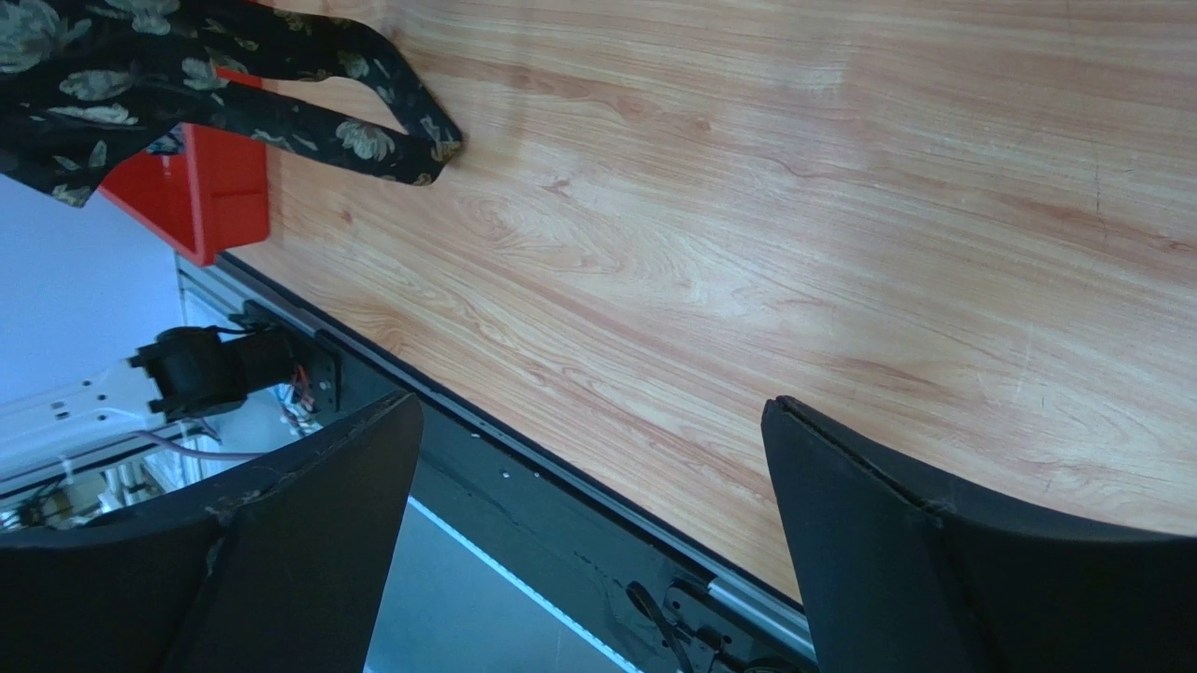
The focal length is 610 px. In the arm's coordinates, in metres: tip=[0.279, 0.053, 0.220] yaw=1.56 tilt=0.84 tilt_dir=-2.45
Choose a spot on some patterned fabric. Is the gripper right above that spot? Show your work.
Patterned fabric: at (109, 62)
Spot straight below the gripper: (827, 275)
Offset right in the image ≈ -0.260 m
Offset up in the image ≈ 0.103 m
Image right, in the arm's axes = (cos(yaw), sin(yaw)) = (cos(1.56), sin(1.56)) = (0.011, 1.000)
Image up, in the arm's axes = (-sin(yaw), cos(yaw)) = (-1.000, 0.011)
Move = offset right × image right + offset up × image up = -0.260 × (0.011, 1.000) + 0.103 × (-1.000, 0.011) = (-0.106, -0.259) m
Target = tip + move = (0.279, 0.053) + (-0.106, -0.259) = (0.173, -0.206) m
Distance to move = √((-0.106)² + (-0.259)²) = 0.280 m
Lined up (within 0.02 m)? 0.280 ≥ 0.02, so no
